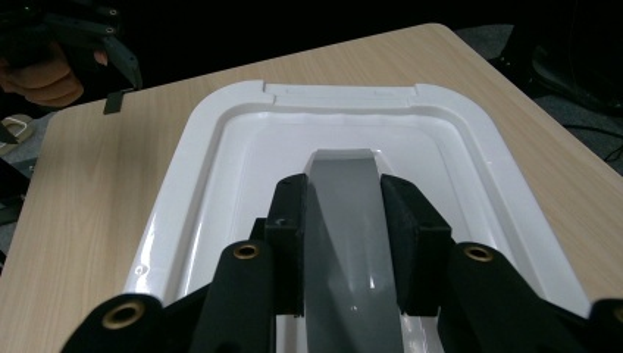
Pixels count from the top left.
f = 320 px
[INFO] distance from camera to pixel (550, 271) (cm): 10.5
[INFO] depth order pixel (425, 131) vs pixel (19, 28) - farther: pixel (19, 28)
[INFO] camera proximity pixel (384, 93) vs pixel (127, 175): pixel (384, 93)
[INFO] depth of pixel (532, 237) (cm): 11.7
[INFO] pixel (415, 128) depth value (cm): 17.7
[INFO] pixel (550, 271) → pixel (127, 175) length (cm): 38.9
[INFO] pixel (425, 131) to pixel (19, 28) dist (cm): 30.3
